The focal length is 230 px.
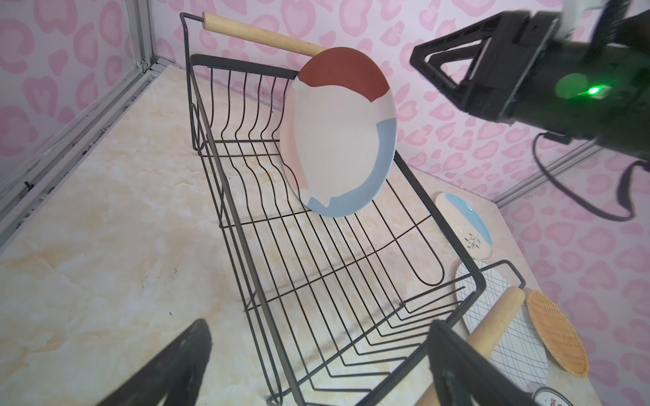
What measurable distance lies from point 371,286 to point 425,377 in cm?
15.4

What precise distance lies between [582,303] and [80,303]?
3.569ft

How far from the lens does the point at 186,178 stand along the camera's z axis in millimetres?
385

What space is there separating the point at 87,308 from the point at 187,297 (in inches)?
3.87

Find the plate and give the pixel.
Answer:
[338, 133]

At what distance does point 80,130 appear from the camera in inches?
15.49

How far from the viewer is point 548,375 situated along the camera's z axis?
49.5 cm

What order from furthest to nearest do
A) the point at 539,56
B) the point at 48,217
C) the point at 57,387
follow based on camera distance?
the point at 48,217 → the point at 57,387 → the point at 539,56

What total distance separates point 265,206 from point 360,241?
0.664ft

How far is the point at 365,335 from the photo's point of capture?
36.4 cm

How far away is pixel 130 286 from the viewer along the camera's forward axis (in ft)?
0.918

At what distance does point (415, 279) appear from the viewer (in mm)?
481

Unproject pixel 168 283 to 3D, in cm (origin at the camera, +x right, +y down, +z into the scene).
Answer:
(-19.3, 9.9, 29.7)

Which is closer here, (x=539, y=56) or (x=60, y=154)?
(x=539, y=56)

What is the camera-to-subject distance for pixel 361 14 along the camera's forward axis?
0.476m

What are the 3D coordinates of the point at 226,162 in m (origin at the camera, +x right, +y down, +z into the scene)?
(-0.172, -0.073, 0.436)

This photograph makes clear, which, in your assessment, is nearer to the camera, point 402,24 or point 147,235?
point 147,235

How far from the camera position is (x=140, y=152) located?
0.377 m
